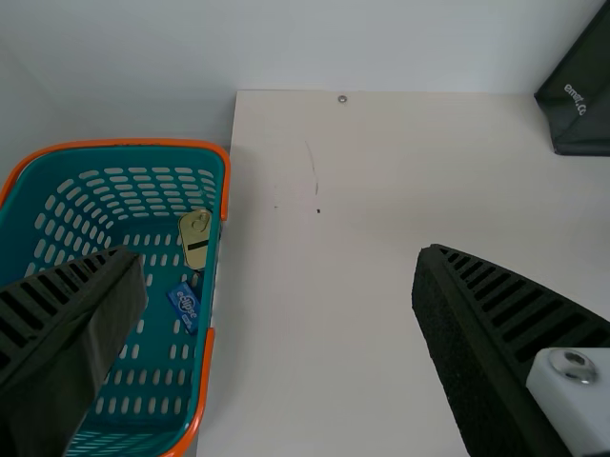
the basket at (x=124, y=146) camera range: 50.4 cm
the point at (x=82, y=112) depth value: 64.5 cm
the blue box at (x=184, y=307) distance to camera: 56.5 cm
